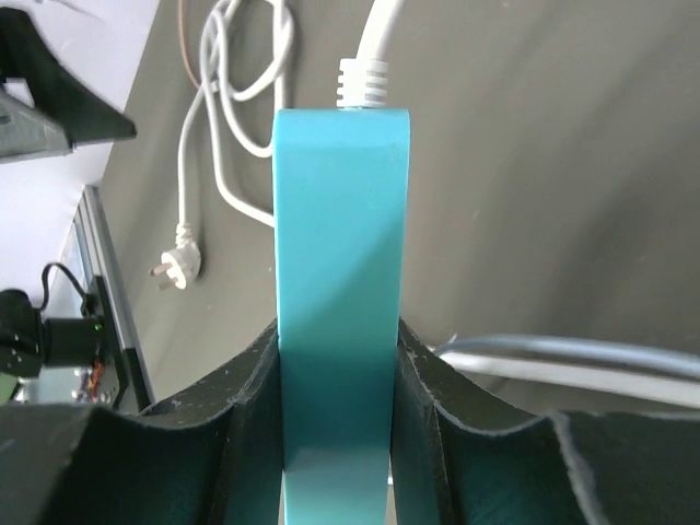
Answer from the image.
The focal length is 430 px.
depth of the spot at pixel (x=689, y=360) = 14 centimeters
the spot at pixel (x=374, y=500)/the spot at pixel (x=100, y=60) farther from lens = the spot at pixel (x=100, y=60)
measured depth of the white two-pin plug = 37 centimeters
